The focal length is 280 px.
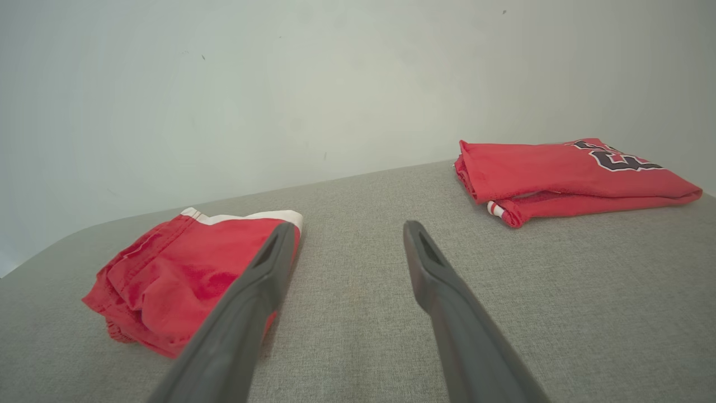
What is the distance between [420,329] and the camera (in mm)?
200

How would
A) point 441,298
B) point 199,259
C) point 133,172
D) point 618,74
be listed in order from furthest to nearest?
point 133,172 → point 618,74 → point 199,259 → point 441,298

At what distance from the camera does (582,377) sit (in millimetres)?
157

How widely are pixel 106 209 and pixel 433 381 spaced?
3.036 feet

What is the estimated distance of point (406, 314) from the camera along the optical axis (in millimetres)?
212

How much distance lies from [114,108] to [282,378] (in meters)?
0.748

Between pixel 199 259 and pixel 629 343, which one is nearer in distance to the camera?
pixel 629 343

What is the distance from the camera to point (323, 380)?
0.600 ft

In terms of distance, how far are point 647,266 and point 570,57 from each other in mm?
500

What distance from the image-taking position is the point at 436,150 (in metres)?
0.618

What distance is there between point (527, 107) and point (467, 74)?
0.147 metres

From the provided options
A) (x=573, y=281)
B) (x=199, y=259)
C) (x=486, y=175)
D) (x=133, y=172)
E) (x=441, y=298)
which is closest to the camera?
(x=441, y=298)

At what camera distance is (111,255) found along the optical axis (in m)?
0.363

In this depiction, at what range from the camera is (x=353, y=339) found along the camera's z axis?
0.203 m

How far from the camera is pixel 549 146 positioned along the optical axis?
1.192 ft

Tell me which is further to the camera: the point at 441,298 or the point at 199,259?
the point at 199,259

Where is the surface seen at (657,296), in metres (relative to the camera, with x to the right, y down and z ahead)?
(0.215, 0.053, 0.187)

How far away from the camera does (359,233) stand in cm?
30.7

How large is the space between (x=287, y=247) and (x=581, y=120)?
0.720m

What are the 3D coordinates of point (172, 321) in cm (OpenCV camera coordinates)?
(-12.7, 6.7, 18.4)

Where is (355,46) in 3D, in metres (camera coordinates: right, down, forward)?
(-0.006, -0.344, 0.531)

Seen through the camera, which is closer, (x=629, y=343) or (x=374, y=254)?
(x=629, y=343)

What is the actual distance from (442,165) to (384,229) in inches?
8.19
